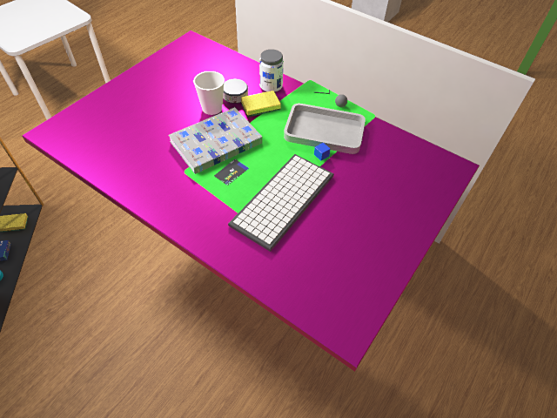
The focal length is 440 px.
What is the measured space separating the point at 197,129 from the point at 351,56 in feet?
2.266

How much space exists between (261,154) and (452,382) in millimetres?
1117

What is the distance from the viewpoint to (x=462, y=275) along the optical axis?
189.2 cm

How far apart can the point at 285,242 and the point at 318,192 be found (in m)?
0.178

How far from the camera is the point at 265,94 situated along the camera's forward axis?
1.384m

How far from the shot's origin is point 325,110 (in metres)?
1.350

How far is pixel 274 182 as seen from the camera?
1.176 metres

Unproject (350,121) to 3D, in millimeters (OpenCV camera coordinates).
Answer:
(221, -270, 1351)

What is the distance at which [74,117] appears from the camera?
133.3 cm

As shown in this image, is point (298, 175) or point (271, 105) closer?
point (298, 175)

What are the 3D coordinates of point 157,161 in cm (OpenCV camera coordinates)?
(-33.8, -13.3, 123.5)

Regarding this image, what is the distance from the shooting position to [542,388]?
5.290 ft

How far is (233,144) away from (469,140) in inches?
33.84

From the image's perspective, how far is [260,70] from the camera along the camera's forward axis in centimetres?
138.3

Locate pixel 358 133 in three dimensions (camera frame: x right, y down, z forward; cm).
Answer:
(24.0, -22.7, 131.9)

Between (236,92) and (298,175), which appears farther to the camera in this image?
(236,92)

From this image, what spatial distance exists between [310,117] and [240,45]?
0.766 meters

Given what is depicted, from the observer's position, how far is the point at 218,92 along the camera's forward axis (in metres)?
1.294

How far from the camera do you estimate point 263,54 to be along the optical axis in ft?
4.462

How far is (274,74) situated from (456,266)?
1.174 metres
